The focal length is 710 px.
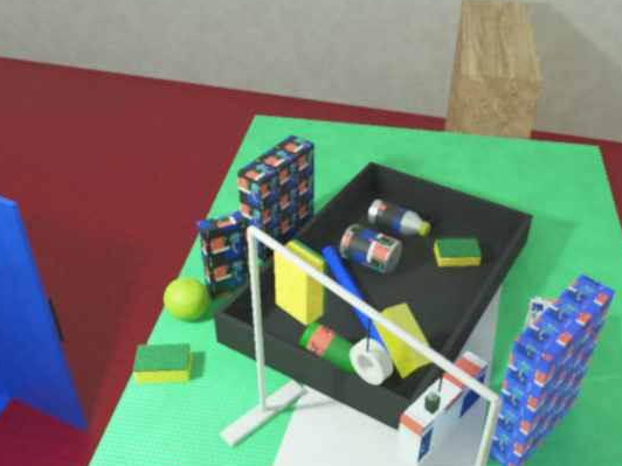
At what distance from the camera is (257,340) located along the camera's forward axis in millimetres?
1089

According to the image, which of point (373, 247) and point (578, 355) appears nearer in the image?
point (578, 355)

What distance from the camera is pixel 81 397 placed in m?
2.34

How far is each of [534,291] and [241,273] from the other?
0.60 metres

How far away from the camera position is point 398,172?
5.421ft

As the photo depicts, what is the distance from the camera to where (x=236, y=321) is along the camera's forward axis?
4.184ft

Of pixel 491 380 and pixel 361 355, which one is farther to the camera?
pixel 491 380

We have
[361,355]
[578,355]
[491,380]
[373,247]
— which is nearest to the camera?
[361,355]

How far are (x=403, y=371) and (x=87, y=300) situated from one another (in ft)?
5.87

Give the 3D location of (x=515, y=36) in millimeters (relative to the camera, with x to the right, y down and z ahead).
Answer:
(792, -763, 2738)

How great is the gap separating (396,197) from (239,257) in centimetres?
47.6

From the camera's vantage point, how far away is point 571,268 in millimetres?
1502

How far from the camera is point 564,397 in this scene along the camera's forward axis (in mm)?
1129

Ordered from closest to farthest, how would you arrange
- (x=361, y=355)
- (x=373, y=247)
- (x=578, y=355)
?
(x=361, y=355), (x=578, y=355), (x=373, y=247)

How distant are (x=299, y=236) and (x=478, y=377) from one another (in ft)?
1.59

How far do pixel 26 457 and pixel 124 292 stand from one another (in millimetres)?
733

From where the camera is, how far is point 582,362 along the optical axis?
1115 mm

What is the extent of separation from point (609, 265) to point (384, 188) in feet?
1.75

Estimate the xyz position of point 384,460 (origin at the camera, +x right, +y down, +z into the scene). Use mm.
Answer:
(117, 365, 1137)

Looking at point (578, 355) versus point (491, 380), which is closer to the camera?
point (578, 355)

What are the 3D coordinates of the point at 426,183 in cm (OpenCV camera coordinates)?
(26.4, -11.2, 162.1)

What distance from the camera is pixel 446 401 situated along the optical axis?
1103 millimetres

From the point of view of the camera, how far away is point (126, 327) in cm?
258.5
